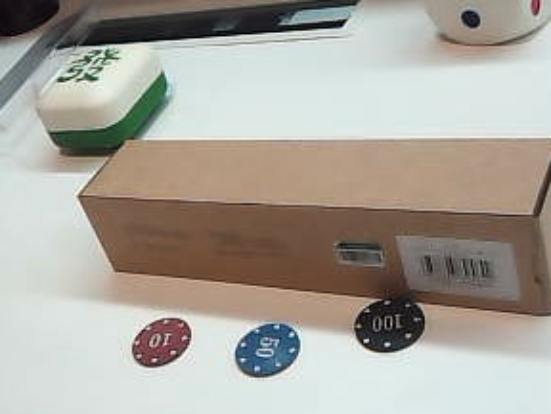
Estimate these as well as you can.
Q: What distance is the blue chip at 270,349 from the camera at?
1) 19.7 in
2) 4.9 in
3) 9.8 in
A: 1
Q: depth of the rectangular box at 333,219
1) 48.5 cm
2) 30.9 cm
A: 1
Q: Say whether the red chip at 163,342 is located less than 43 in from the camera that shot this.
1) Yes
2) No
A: 1
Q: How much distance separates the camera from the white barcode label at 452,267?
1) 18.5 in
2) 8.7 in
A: 1
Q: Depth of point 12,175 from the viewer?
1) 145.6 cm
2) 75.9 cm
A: 2
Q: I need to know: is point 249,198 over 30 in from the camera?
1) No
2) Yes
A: 1
